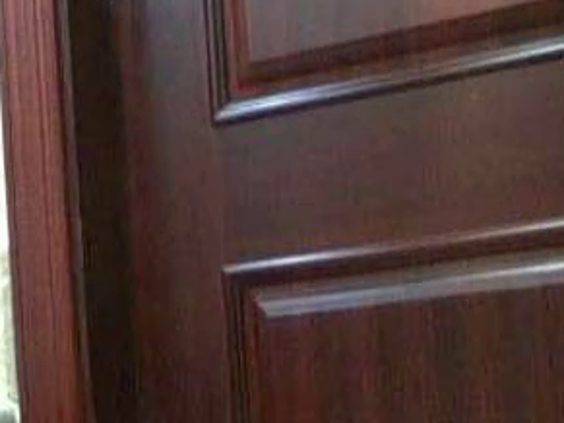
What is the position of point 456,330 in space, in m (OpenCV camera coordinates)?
(0.176, 0.090, 0.632)

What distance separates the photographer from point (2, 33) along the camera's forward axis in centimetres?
64.5

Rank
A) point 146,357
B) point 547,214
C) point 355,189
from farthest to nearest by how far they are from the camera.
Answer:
point 146,357, point 355,189, point 547,214

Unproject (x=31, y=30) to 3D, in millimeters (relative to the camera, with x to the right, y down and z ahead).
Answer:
(-253, -137, 638)

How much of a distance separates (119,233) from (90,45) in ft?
0.51

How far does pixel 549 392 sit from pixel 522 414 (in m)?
0.03

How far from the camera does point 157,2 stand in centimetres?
73.4

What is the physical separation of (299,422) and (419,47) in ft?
1.05

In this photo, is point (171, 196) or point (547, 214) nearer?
point (547, 214)

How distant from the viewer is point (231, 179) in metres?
0.70

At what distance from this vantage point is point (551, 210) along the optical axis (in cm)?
61.5

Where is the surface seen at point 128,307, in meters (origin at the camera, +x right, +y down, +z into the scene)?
(-0.171, 0.081, 0.701)

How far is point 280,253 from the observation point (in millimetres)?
682

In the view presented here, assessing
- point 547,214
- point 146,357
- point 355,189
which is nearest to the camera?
point 547,214

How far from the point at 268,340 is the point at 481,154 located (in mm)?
265

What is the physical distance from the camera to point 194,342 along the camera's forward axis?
0.70 meters

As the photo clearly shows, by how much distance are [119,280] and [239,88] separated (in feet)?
0.68

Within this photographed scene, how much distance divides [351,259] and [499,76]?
201 millimetres

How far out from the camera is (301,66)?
2.253ft

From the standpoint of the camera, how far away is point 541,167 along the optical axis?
24.39 inches

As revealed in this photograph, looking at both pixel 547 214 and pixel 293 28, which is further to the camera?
pixel 293 28

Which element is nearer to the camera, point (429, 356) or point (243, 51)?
point (429, 356)

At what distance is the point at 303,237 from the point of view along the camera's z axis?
67.6 cm
